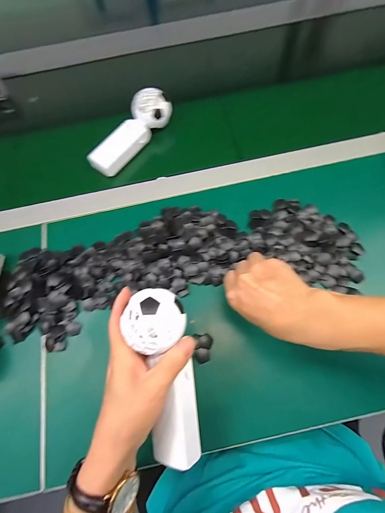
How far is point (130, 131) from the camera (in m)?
0.426
